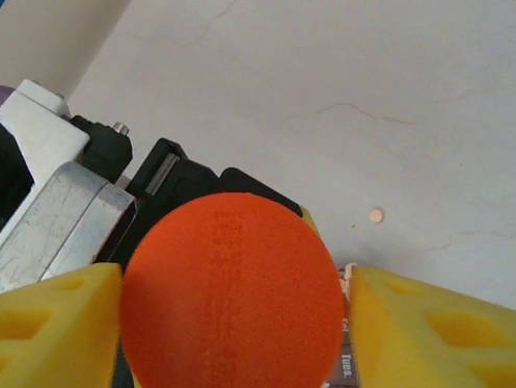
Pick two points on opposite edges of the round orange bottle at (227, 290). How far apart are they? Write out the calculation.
Physical size ≈ 4.6 cm
Endpoints: (121, 290), (340, 290)
Size in pixels = 340 - 121 = 219 px
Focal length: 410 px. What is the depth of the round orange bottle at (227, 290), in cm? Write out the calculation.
Distance from the camera = focal length * physical size / size in pixels = 410 * 4.6 / 219 = 8.6 cm
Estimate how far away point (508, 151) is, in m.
0.319
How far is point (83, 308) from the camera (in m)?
0.071
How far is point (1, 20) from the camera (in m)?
0.603
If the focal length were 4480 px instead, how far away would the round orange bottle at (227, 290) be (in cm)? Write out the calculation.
Distance from the camera = focal length * physical size / size in pixels = 4480 * 4.6 / 219 = 94.1 cm
